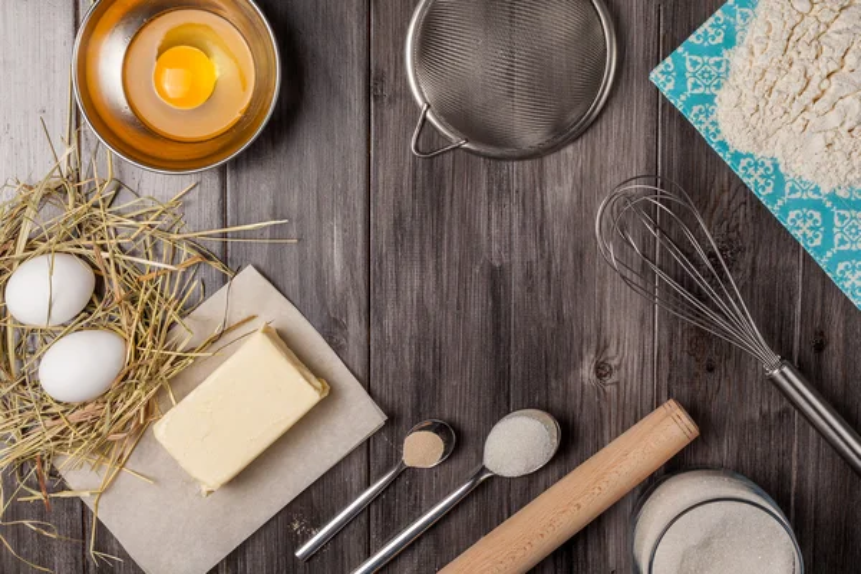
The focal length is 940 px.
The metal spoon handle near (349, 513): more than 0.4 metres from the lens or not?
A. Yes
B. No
A.
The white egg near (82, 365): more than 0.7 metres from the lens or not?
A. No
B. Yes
A.
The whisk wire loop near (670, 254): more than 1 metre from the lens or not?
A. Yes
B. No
B.
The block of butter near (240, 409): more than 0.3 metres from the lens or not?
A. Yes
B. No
A.
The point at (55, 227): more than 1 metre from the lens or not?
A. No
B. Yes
A.
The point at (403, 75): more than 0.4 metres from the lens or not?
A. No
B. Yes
B.
